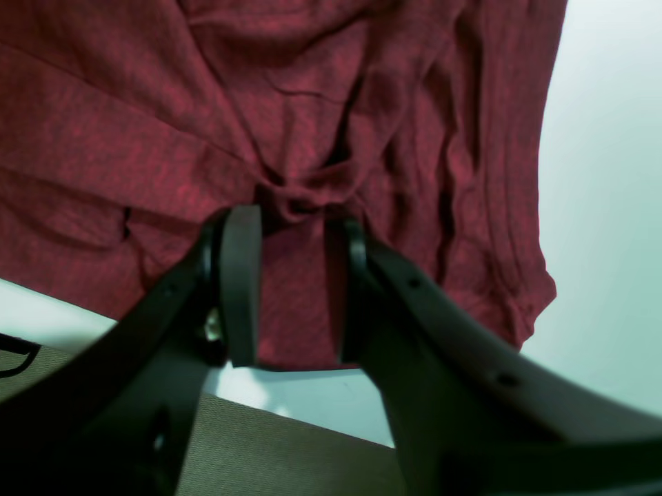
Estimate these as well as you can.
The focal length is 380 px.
Query: Please compute the straight-line distance between the point at <98, 109> and the point at <652, 338>. Measure in cm. Say it as you would aloud.
Result: Twenty-nine centimetres
Query: At what distance from the camera does the point at <202, 57> appear in cm? Say it as you would aloud.
Result: Fifteen centimetres
Query: Next: the point at <645, 224> or the point at <298, 78>, which is closer to the camera?
Result: The point at <298, 78>
Query: ok so the point at <298, 297> and the point at <652, 338>, which one is further away from the camera in this shot
Result: The point at <652, 338>
